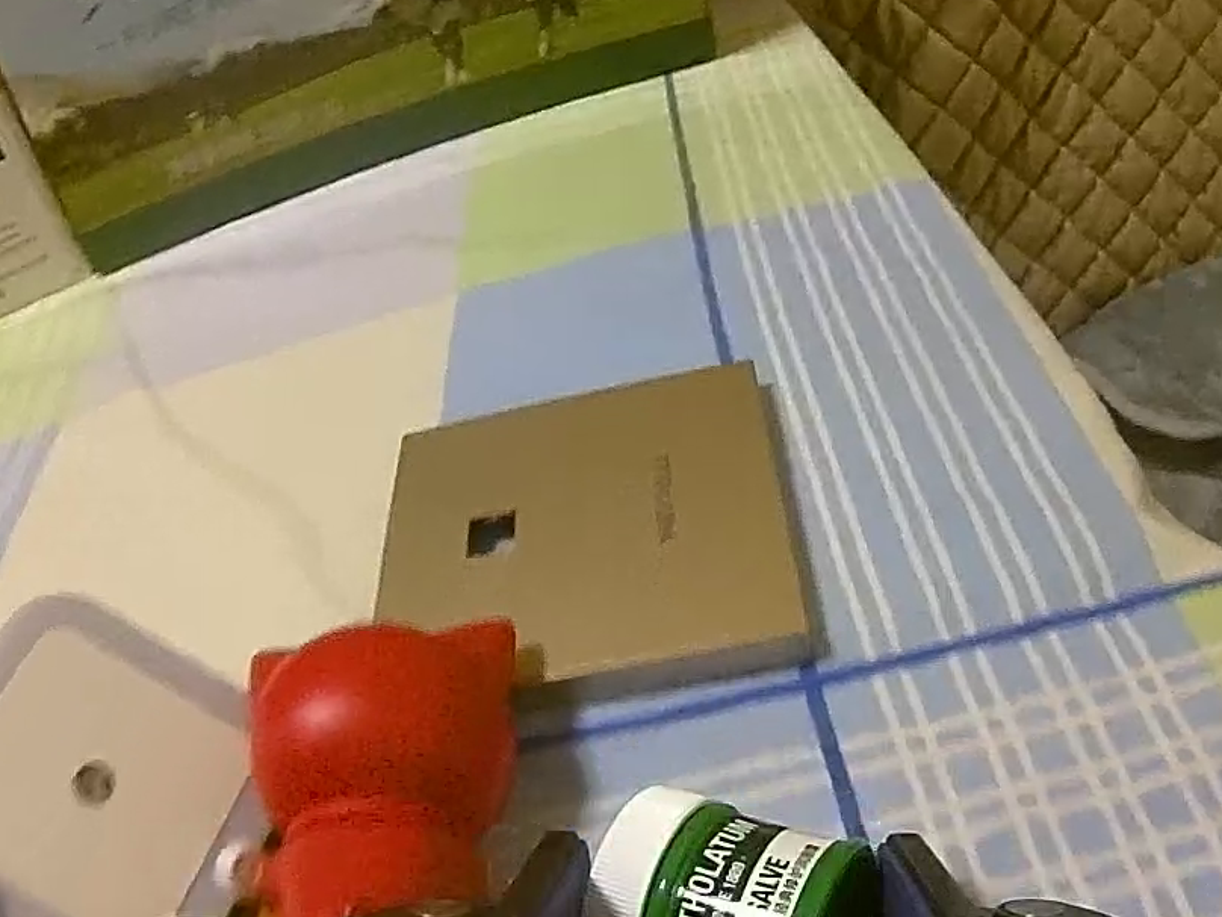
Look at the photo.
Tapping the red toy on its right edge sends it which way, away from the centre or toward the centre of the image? Away from the centre.
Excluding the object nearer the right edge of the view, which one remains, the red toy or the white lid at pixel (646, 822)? The red toy.
